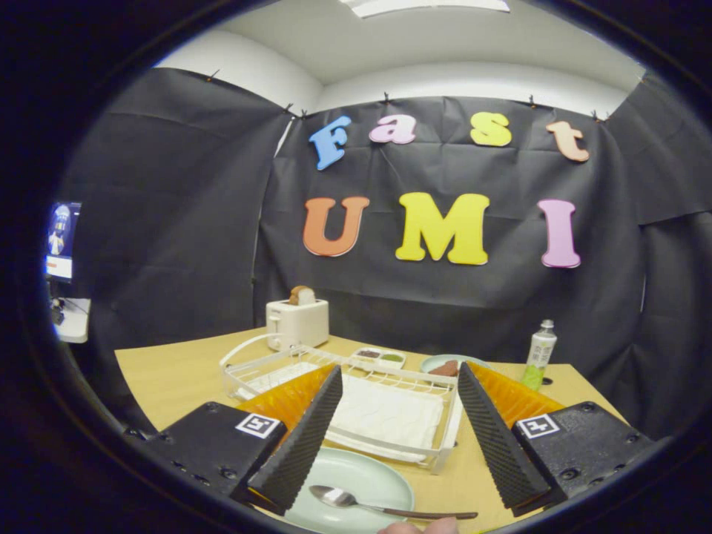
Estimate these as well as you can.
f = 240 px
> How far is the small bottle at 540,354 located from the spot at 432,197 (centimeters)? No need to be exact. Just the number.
74
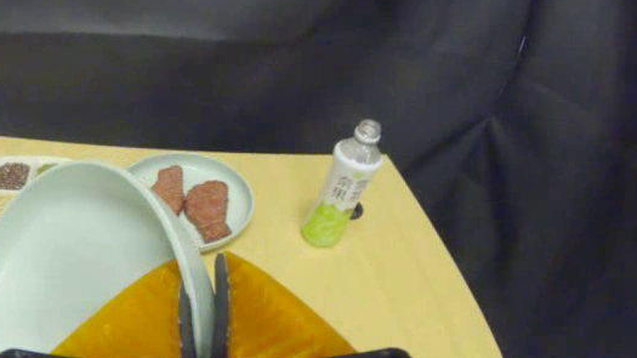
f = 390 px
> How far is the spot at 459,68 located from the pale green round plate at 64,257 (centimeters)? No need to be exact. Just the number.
86
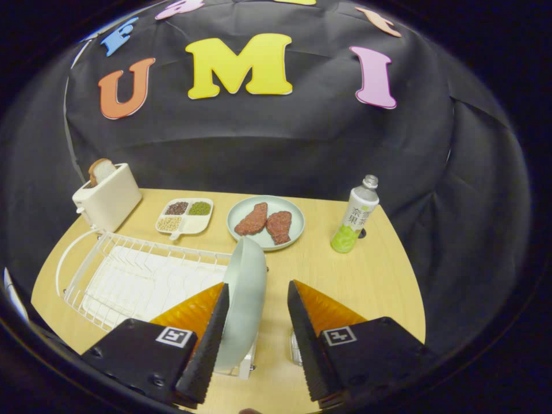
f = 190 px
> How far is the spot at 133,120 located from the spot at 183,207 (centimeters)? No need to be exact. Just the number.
49
